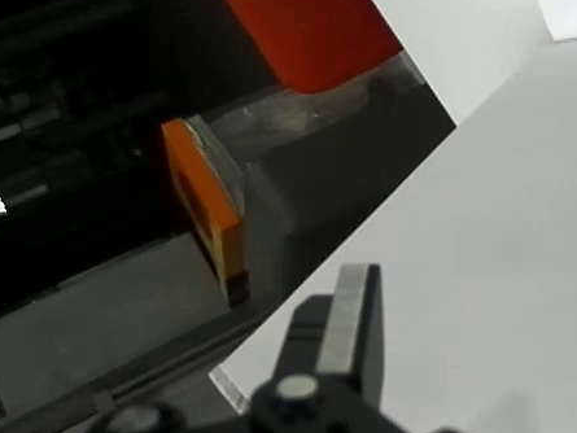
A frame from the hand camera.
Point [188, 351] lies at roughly 258 cm from the camera.
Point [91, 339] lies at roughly 259 cm from the camera.
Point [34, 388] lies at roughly 254 cm from the camera.
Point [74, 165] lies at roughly 585 cm from the camera.
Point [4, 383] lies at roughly 255 cm from the camera.
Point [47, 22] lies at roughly 546 cm from the camera.
